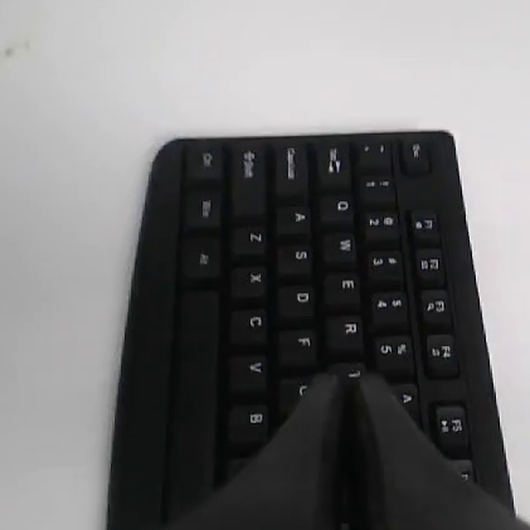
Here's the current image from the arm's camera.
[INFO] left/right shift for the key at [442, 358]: 0.040 m to the right
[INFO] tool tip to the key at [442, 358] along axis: 0.115 m
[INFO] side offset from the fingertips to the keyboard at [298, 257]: 0.017 m to the left
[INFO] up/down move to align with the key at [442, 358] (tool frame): 0.041 m down
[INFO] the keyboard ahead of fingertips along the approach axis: 0.145 m
